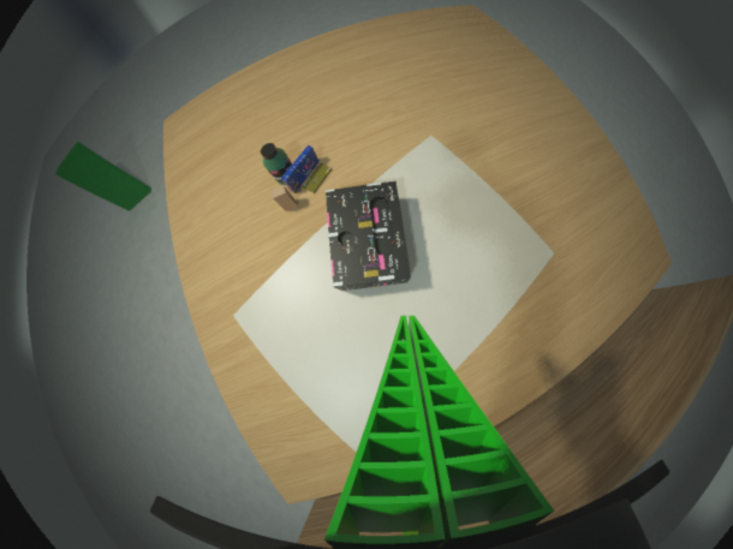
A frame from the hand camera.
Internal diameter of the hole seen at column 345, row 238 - 2.4 cm
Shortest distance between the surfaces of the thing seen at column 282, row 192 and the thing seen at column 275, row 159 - 4.0 cm
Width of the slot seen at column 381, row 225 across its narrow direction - 2.9 cm
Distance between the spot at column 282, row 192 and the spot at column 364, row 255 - 18.9 cm
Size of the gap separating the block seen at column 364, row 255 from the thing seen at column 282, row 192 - 7.6 cm
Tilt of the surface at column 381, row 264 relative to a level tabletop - 0°
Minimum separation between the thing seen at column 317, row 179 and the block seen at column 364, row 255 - 5.2 cm
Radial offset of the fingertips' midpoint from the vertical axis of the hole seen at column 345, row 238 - 14.2 cm
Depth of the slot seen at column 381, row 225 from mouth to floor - 1.1 cm
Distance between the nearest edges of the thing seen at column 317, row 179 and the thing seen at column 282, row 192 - 2.9 cm
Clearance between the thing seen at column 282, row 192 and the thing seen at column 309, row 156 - 1.2 cm
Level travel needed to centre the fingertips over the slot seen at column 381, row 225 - 14.1 cm
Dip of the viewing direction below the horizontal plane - 81°
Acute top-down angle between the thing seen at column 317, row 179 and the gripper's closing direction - 58°
